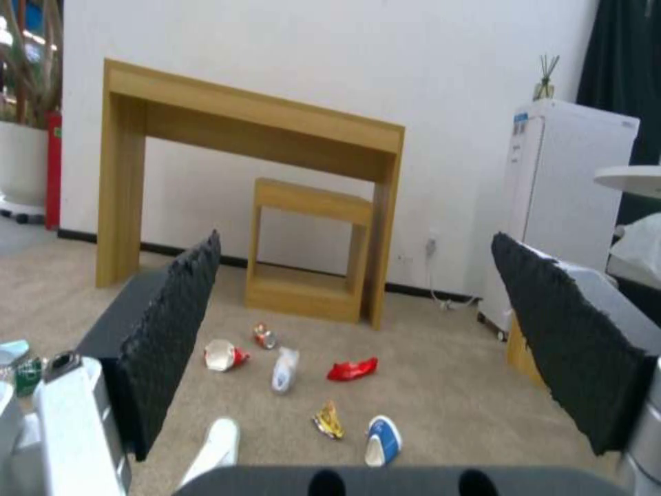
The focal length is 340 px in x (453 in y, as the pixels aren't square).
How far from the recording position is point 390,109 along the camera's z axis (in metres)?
2.174

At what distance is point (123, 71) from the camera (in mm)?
1417

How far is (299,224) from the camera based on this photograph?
220.2 centimetres

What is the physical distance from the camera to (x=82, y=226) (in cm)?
204.3

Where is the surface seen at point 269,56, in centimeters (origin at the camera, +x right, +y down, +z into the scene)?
(-38.9, -90.0, 205.7)

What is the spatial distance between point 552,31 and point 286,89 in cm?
182.7

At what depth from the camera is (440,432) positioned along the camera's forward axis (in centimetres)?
105.6

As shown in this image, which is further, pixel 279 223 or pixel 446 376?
pixel 279 223

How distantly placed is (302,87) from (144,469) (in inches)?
70.47

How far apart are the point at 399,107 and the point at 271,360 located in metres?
1.526

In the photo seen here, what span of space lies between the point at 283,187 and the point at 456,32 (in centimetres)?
145.8

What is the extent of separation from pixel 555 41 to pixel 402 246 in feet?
4.866

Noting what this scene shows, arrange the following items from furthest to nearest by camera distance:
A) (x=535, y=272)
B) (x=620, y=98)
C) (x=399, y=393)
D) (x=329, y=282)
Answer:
1. (x=620, y=98)
2. (x=329, y=282)
3. (x=399, y=393)
4. (x=535, y=272)

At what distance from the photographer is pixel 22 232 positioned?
2.008 m

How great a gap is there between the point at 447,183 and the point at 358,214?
0.947 m

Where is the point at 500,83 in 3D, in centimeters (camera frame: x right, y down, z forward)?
(113.9, -84.8, 223.6)

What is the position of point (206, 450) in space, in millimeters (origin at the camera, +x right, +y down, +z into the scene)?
(-295, 353, 782)

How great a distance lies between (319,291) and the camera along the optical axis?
5.756 ft

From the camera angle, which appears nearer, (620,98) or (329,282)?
(329,282)

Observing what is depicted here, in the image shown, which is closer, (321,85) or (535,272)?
(535,272)

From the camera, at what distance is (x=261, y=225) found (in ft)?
7.139

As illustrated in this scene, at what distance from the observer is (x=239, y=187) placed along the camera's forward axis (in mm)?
2154

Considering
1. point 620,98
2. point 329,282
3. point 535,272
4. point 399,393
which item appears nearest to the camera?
point 535,272
